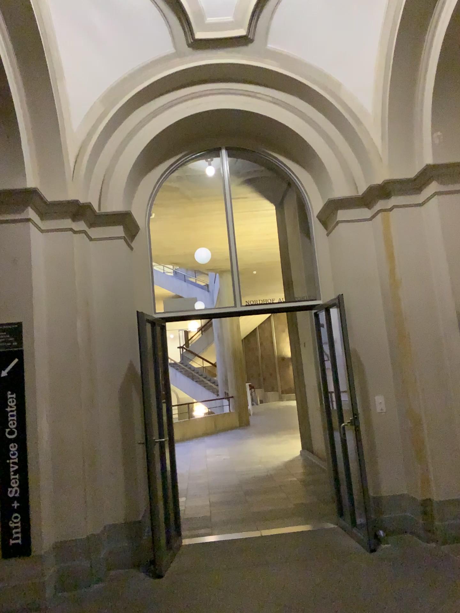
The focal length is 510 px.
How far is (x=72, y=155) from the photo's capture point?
4535mm

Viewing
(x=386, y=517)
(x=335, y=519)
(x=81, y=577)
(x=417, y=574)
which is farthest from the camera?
(x=335, y=519)

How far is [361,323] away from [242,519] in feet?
7.33

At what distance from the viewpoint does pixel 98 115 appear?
180 inches

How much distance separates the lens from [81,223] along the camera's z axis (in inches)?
180

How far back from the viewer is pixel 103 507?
422cm

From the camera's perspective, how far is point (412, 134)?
440 centimetres

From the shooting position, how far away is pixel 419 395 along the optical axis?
440 cm

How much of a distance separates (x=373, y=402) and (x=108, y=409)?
241 centimetres

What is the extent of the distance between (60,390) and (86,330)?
1.92 feet

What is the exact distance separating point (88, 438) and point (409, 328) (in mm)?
2924

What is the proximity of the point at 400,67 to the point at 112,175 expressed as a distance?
2710 millimetres

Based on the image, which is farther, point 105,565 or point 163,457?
point 163,457

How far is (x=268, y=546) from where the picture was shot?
4.33m

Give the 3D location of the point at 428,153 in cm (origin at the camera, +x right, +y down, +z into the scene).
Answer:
(172, -126, 438)

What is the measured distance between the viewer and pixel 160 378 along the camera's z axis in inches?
186

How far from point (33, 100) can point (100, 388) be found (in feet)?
8.00

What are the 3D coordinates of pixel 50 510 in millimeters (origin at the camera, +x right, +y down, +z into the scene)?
(-1354, 1594, 3863)

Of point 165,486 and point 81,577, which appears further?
point 165,486

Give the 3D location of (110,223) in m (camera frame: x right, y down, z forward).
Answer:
(-1.12, -0.73, 4.81)

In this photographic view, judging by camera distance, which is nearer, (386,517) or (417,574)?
(417,574)

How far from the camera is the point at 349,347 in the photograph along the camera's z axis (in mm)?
4762

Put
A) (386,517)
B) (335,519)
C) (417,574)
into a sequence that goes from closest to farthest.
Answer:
(417,574), (386,517), (335,519)
